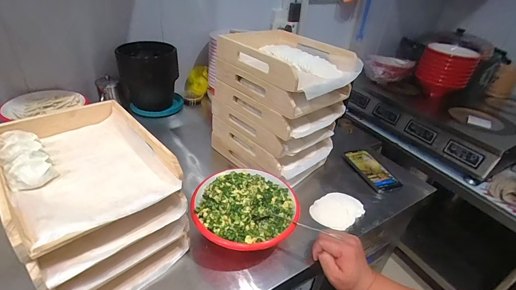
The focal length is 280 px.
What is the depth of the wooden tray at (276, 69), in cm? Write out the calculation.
Edge pixels: (217, 37), (353, 80)
Actual size ~ 31.8 cm
Size in pixels = sqrt((353 - 217)**2 + (80 - 37)**2) = 143 px
Depth = focal length * actual size / size in pixels = 280 * 31.8 / 143 = 62.3 cm
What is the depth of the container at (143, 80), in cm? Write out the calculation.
Edge pixels: (146, 40), (146, 110)
Actual size ~ 22.1 cm
Size in pixels = 110 - 40 = 70 px
Depth = focal length * actual size / size in pixels = 280 * 22.1 / 70 = 88.4 cm
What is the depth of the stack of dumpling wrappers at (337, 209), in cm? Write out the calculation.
Edge pixels: (309, 211), (365, 211)
Actual size ~ 12.5 cm
Size in pixels = 365 - 309 = 56 px
Depth = focal length * actual size / size in pixels = 280 * 12.5 / 56 = 62.5 cm
